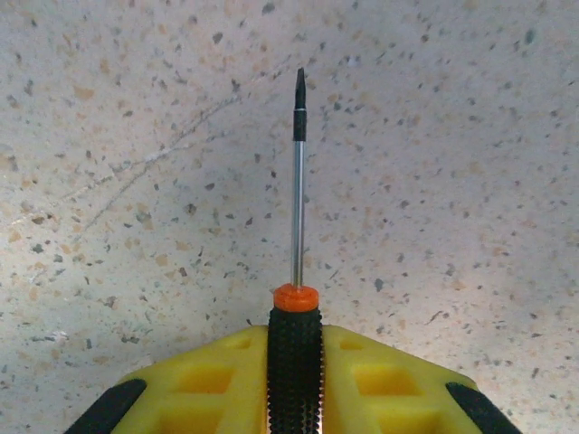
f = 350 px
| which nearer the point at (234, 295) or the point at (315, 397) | point at (315, 397) |
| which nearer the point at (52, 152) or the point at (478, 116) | point at (52, 152) |
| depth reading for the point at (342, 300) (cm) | 11.8 |
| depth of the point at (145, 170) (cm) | 10.6 |
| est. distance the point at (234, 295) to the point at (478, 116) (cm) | 10.4 |
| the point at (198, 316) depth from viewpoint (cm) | 11.0 |
